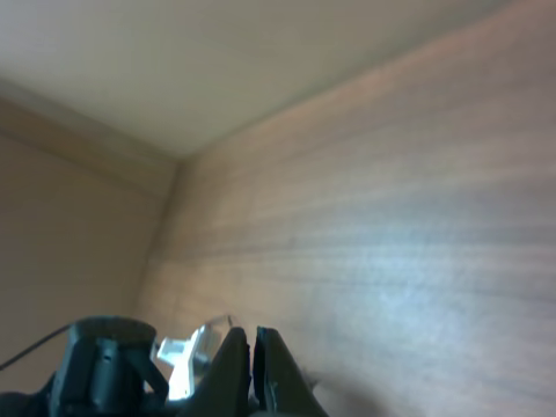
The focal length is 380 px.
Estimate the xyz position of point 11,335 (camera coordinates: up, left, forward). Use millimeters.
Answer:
(-273, 575, 769)

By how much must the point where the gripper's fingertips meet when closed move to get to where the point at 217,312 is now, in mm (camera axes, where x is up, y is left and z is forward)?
(-126, 89, 483)

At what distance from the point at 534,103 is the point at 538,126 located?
22 millimetres

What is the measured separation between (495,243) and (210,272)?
45.1 centimetres

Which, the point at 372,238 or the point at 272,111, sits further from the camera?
the point at 272,111

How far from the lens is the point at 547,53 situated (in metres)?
0.313

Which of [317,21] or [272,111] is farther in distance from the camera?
[272,111]

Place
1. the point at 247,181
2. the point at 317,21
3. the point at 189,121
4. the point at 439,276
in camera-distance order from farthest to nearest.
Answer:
the point at 189,121 → the point at 247,181 → the point at 317,21 → the point at 439,276

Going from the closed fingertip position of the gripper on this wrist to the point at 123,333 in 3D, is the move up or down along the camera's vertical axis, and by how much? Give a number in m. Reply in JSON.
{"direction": "down", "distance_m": 0.068}

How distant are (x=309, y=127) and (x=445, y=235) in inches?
10.89

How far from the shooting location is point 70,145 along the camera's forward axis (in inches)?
33.14

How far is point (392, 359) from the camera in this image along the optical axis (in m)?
0.328

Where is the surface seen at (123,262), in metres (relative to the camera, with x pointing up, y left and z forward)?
(-0.131, 0.377, 0.892)

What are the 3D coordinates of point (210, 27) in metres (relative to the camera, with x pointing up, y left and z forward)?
(0.240, 0.090, 0.489)

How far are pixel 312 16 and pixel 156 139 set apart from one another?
1.831 feet

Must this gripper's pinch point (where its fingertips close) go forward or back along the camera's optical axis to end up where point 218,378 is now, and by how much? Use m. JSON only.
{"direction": "back", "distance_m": 0.029}

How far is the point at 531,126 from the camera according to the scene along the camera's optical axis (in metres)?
0.303

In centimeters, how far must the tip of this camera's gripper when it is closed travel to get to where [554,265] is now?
25.3

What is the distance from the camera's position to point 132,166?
912 millimetres

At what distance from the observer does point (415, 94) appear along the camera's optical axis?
1.345 ft

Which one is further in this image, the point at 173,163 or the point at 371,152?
the point at 173,163

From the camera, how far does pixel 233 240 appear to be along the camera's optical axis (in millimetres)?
613

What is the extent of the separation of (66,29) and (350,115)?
45.4 centimetres

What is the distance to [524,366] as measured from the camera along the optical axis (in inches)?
10.04

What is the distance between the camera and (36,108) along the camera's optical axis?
80.5 centimetres

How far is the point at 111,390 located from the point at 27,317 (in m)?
0.665

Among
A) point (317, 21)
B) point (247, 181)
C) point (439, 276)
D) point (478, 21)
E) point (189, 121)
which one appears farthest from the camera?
point (189, 121)
